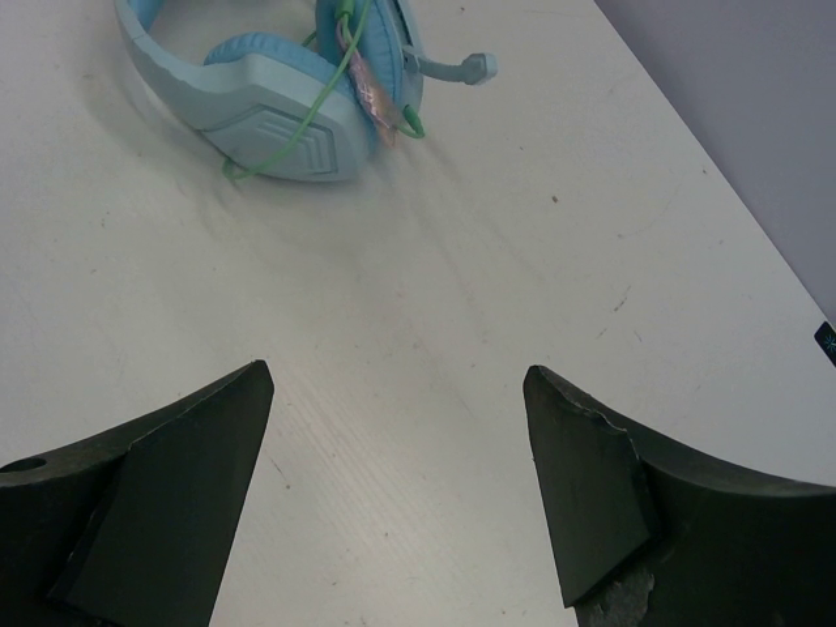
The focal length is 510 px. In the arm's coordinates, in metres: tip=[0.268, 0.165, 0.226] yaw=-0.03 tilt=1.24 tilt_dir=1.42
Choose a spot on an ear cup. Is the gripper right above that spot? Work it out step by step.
Ear cup: at (379, 46)
Going straight down, the gripper lands at: (301, 444)
Error right in the picture ≈ 0.013 m
Error up in the picture ≈ 0.234 m
Picture right, in the arm's axes = (cos(yaw), sin(yaw)) = (cos(-0.03), sin(-0.03)) = (1.000, -0.030)
Picture up, in the arm's axes = (-sin(yaw), cos(yaw)) = (0.030, 1.000)
Move = error right * picture right + error up * picture up = 0.013 * (1.000, -0.030) + 0.234 * (0.030, 1.000) = (0.020, 0.234) m
Goal = tip + move = (0.268, 0.165) + (0.020, 0.234) = (0.288, 0.399) m
Length of the move = sqrt(0.020^2 + 0.234^2) = 0.235 m
Lined up (within 0.02 m)? 0.235 >= 0.02, so no
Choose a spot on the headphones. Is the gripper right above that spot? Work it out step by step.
Headphones: at (277, 105)
Going straight down, the gripper lands at: (301, 444)
Error right in the picture ≈ -0.043 m
Error up in the picture ≈ 0.189 m
Picture right, in the arm's axes = (cos(yaw), sin(yaw)) = (cos(-0.03), sin(-0.03)) = (1.000, -0.030)
Picture up, in the arm's axes = (-sin(yaw), cos(yaw)) = (0.030, 1.000)
Move = error right * picture right + error up * picture up = -0.043 * (1.000, -0.030) + 0.189 * (0.030, 1.000) = (-0.037, 0.190) m
Goal = tip + move = (0.268, 0.165) + (-0.037, 0.190) = (0.231, 0.355) m
Length of the move = sqrt((-0.037)^2 + 0.190^2) = 0.194 m
Lined up (within 0.02 m)? 0.194 >= 0.02, so no
